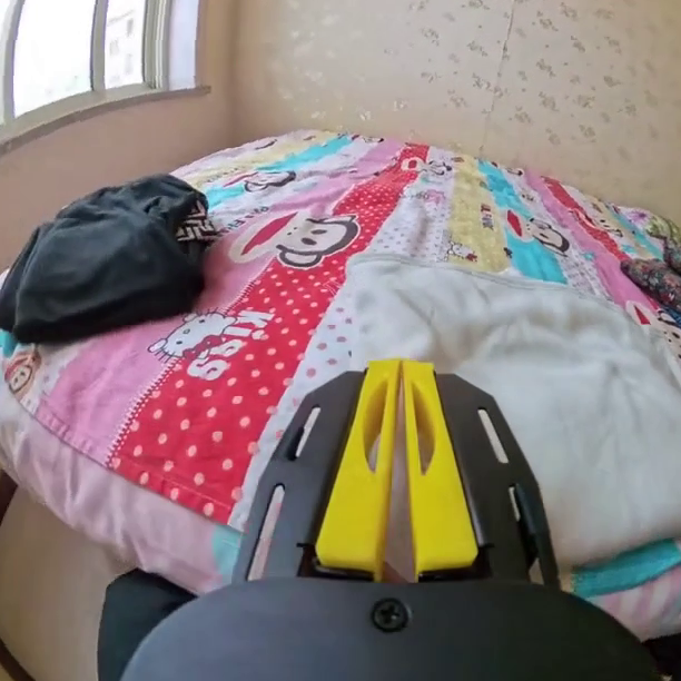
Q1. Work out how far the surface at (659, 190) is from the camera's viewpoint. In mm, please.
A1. I'd say 851 millimetres.

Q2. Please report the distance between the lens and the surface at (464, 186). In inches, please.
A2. Roughly 29.8 inches from the viewpoint.

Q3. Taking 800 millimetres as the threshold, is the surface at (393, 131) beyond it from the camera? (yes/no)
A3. yes

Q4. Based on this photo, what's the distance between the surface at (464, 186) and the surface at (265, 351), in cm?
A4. Somewhere around 76.0 centimetres.

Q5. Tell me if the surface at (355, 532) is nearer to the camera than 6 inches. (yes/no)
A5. yes

